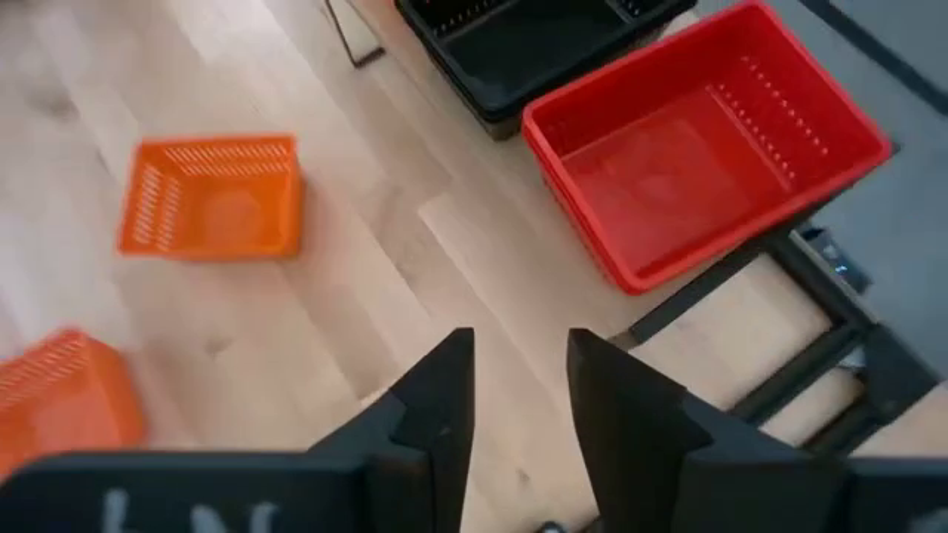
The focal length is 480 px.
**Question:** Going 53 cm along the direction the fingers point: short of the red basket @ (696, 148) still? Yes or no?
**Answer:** No.

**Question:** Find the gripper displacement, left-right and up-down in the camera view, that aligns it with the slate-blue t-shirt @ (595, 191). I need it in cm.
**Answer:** Not in the image.

